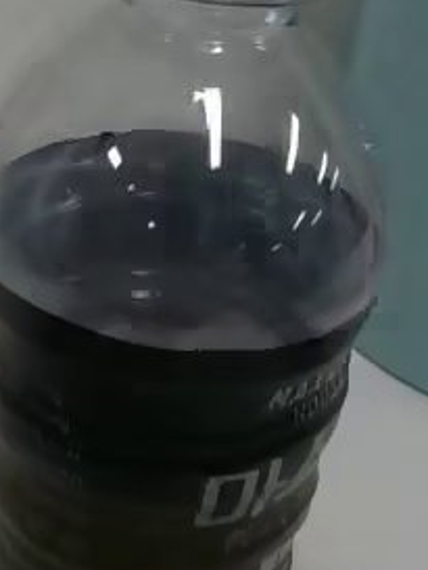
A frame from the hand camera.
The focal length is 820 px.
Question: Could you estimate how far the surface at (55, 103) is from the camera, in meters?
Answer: 0.118 m.

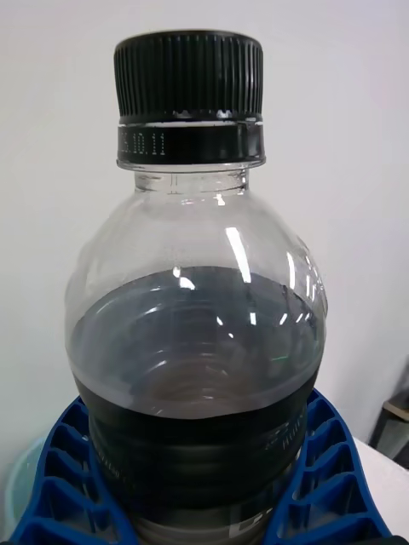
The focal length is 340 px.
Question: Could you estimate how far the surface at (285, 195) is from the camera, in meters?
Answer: 0.470 m.

